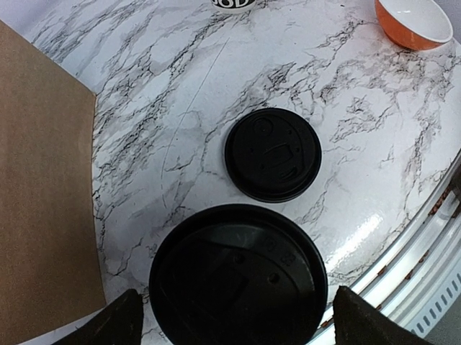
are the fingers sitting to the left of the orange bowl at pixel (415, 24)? Yes.
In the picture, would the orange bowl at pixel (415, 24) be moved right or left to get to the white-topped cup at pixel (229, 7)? Left.
